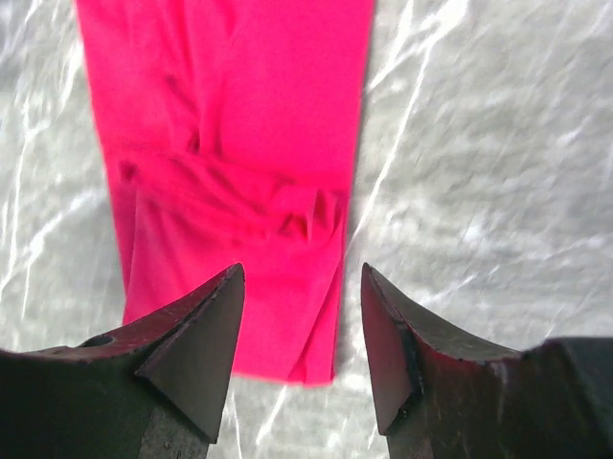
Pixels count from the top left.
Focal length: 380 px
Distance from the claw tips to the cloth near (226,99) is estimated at 159mm.
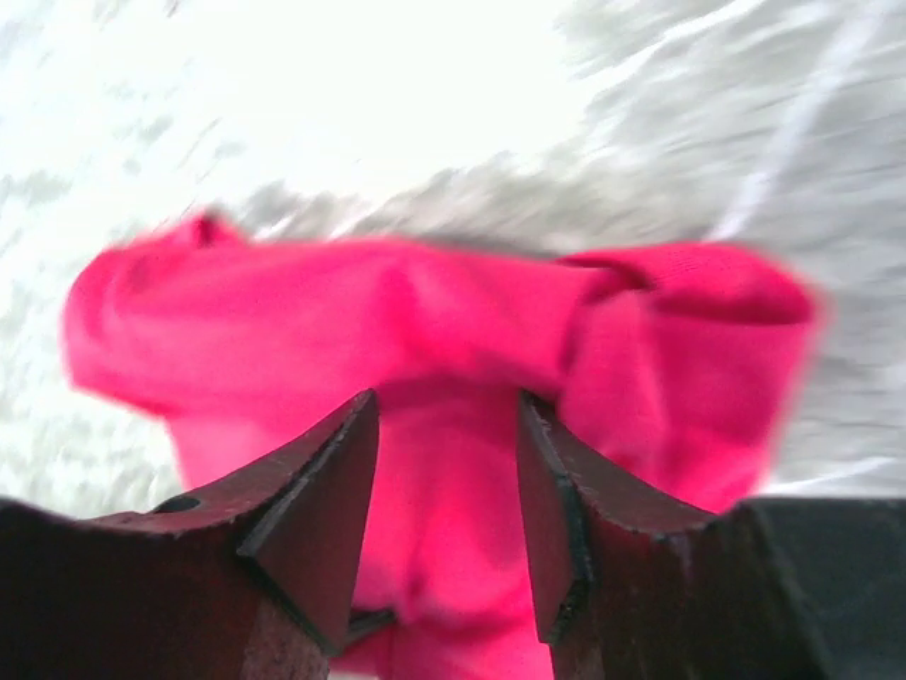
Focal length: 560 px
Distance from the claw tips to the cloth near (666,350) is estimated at 65mm.
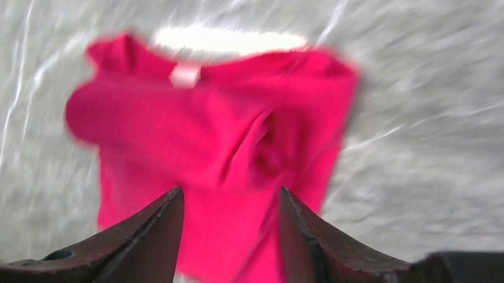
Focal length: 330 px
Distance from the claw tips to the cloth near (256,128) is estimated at 68mm.
